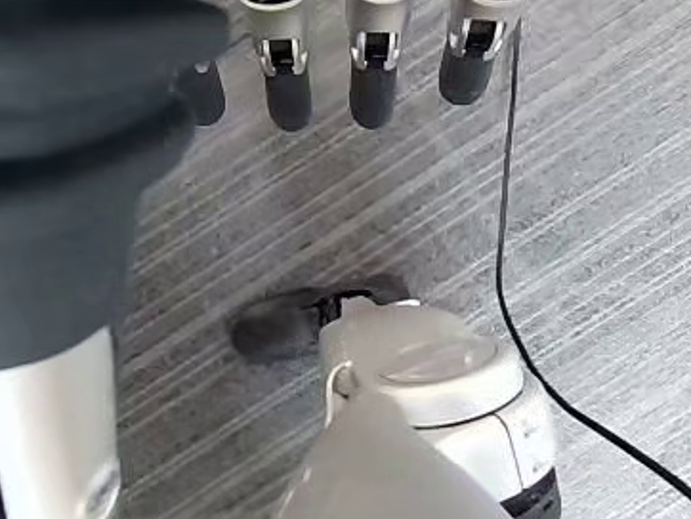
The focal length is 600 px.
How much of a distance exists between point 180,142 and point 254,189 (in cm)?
54.9

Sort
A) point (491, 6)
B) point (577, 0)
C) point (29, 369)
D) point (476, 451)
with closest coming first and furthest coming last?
point (29, 369), point (491, 6), point (476, 451), point (577, 0)

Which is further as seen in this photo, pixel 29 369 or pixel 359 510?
pixel 359 510

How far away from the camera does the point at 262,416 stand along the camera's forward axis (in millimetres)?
632

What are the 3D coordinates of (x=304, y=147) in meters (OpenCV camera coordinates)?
(-0.042, -0.113, 0.600)

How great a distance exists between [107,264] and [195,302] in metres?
0.573

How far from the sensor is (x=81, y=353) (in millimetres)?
62

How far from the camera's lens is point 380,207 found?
23.81 inches

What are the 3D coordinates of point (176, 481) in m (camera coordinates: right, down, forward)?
(-0.176, 0.230, 0.637)

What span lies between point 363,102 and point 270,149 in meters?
0.391

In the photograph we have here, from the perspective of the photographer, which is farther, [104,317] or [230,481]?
[230,481]

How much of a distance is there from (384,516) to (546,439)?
126 mm

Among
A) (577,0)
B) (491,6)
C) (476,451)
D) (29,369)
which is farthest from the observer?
(577,0)

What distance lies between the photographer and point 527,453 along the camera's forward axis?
0.251 meters

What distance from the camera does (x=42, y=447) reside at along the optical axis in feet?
0.210

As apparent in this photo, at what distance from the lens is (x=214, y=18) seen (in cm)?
6.1

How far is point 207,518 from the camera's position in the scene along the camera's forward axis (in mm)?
643

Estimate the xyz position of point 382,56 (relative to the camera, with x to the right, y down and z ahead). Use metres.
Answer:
(0.012, -0.066, 0.191)

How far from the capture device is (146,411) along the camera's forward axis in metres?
0.625

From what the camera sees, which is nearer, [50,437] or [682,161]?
[50,437]

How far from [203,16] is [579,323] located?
0.628 m

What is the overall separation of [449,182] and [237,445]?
13.70 inches

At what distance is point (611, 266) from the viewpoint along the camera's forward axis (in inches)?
24.44
